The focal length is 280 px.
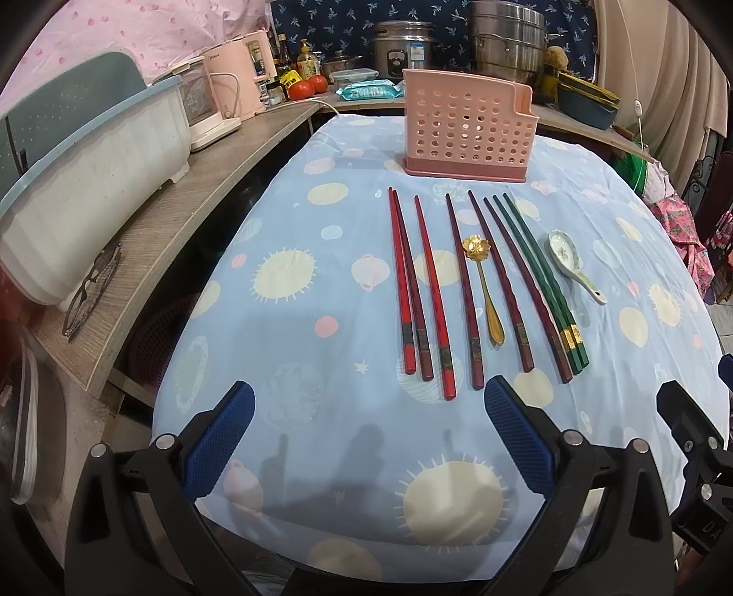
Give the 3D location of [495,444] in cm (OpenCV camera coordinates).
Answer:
(8.5, 9.7, 15.3)

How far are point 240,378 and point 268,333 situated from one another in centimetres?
4.5

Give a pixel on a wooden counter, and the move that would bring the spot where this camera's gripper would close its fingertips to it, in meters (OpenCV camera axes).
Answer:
[183, 220], offset (-0.216, -0.125, 0.143)

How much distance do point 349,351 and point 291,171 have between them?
32.2 cm

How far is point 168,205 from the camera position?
313 millimetres

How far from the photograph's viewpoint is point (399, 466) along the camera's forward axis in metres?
0.15

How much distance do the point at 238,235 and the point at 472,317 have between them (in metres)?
0.28

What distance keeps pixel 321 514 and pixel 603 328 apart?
27.6cm

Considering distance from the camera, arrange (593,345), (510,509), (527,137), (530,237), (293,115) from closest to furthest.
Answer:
(510,509)
(593,345)
(530,237)
(527,137)
(293,115)

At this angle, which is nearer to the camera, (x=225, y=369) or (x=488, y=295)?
(x=225, y=369)

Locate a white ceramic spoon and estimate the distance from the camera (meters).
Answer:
[573, 264], 0.240 meters

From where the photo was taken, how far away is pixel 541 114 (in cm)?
56.4

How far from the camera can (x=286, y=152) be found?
529 mm

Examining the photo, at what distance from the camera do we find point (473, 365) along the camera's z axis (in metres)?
0.19

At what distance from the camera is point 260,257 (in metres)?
0.28

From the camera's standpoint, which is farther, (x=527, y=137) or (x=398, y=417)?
(x=527, y=137)

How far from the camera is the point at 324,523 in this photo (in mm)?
132

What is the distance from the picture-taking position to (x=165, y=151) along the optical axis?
307 millimetres

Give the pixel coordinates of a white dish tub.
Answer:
(92, 193)

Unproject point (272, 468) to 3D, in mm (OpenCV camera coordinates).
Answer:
(-64, 114, 156)

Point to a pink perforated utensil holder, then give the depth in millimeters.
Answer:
(470, 133), 299 millimeters

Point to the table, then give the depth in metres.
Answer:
(321,275), 0.257 metres

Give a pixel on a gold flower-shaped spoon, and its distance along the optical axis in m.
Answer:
(486, 289), 0.234 m
